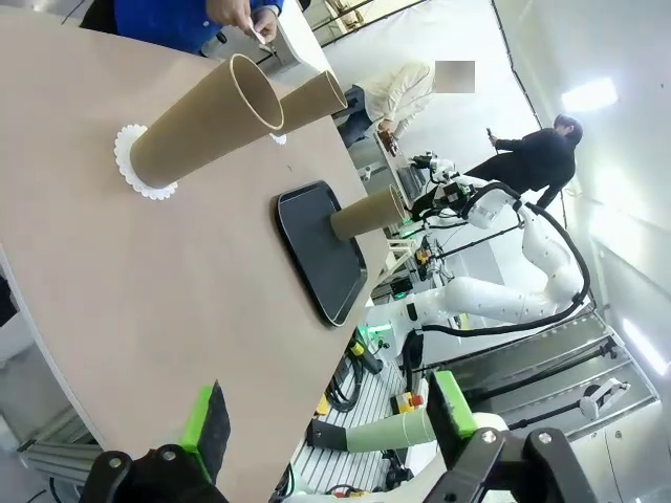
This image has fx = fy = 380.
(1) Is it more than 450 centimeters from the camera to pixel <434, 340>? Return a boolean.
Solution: False
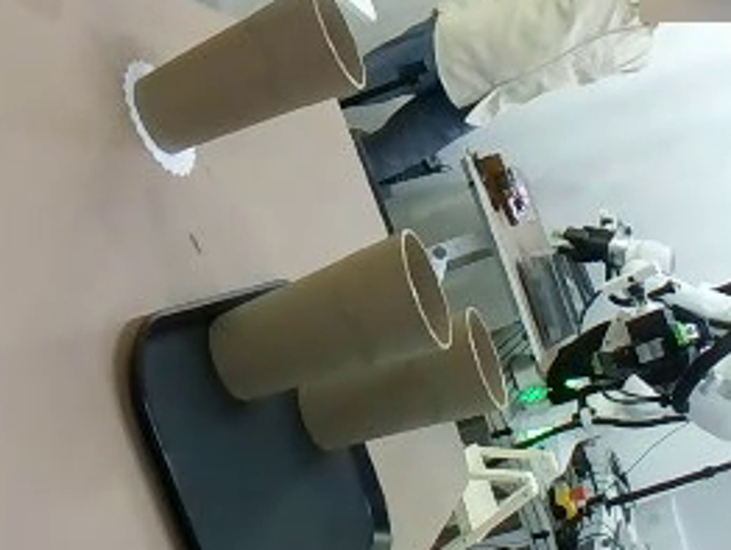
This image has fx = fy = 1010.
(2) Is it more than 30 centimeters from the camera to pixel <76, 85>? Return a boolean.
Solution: True
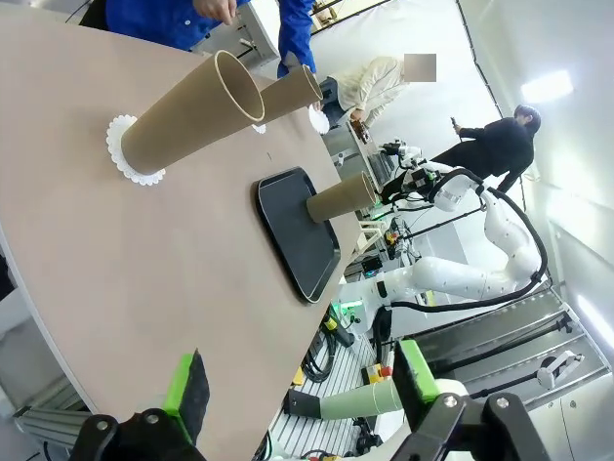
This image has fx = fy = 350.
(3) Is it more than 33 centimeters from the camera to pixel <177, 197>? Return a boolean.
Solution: True
